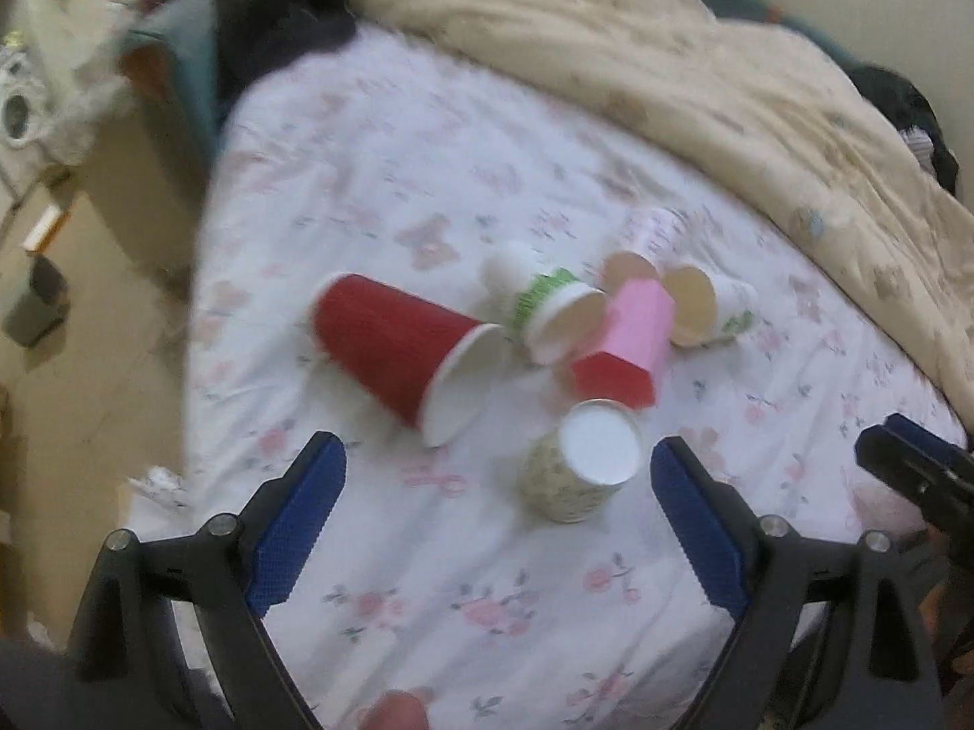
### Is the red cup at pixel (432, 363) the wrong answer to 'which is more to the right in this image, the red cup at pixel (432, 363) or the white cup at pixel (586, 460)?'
yes

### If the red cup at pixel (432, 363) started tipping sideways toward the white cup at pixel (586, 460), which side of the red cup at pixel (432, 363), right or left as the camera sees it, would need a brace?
right

